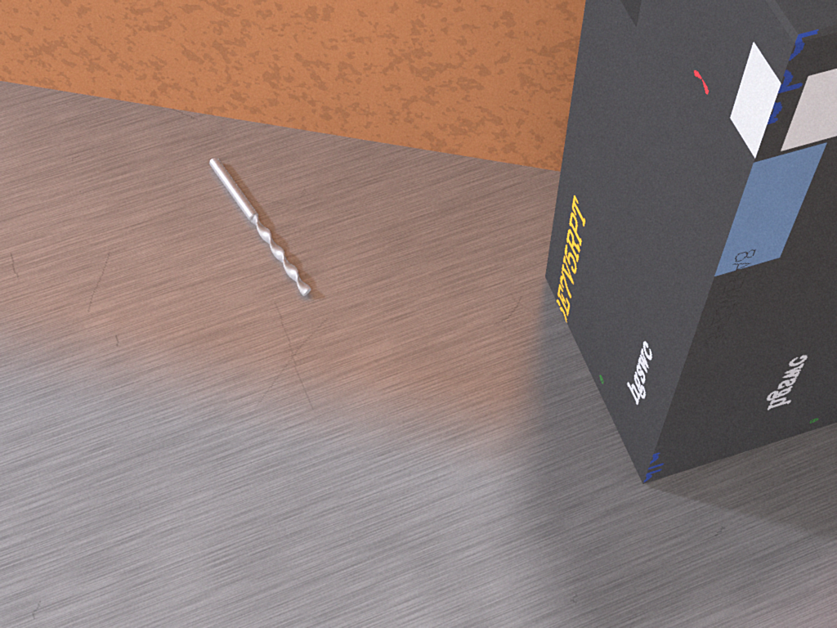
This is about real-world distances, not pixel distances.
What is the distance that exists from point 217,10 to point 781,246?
0.17m

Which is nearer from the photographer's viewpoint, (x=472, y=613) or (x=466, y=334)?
(x=472, y=613)

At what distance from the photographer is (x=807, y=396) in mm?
304

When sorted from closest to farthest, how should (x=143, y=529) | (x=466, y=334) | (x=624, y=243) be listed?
(x=624, y=243) < (x=143, y=529) < (x=466, y=334)

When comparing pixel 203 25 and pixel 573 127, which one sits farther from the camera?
pixel 203 25

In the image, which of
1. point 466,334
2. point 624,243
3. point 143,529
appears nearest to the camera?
point 624,243

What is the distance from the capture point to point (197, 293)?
347 millimetres

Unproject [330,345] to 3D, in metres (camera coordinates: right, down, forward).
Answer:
(-0.023, 0.008, 0.338)

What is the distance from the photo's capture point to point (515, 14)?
1.059ft

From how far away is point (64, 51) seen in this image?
37.1 cm

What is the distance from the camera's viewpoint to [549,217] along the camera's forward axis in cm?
36.1

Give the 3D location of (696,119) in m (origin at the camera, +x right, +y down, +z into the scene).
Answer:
(0.050, -0.035, 0.228)

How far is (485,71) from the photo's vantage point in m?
0.34

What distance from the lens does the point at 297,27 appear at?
343mm

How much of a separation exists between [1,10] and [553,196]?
0.17m

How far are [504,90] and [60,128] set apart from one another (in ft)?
0.44

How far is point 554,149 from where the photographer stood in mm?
362

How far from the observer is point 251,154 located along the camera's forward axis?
37.3 centimetres

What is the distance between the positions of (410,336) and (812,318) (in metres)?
0.11

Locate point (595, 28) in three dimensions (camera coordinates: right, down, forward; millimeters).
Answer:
(36, -59, 263)

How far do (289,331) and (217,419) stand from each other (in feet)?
0.10

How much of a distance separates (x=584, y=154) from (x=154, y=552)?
0.14m

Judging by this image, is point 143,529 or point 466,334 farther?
point 466,334
